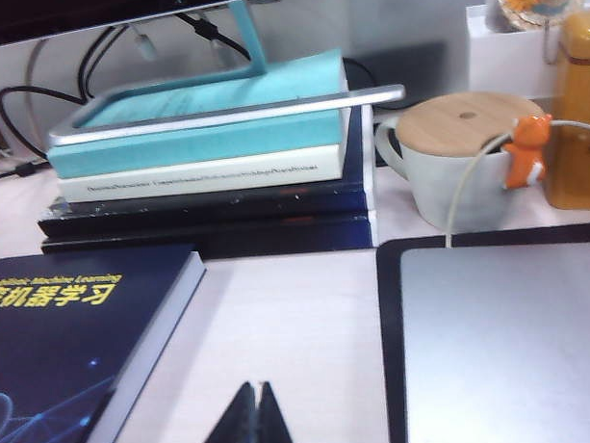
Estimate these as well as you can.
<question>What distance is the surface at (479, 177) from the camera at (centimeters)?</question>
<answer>Its depth is about 29.4 cm.</answer>
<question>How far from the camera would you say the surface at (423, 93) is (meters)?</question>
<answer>0.550 m, roughly.</answer>
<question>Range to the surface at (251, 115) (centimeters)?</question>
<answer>35.2 cm, roughly.</answer>
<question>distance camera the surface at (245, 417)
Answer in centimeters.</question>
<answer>8.6 cm from the camera.</answer>
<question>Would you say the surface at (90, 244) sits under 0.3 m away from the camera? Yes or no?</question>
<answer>no</answer>
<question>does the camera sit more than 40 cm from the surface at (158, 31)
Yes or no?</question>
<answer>yes</answer>
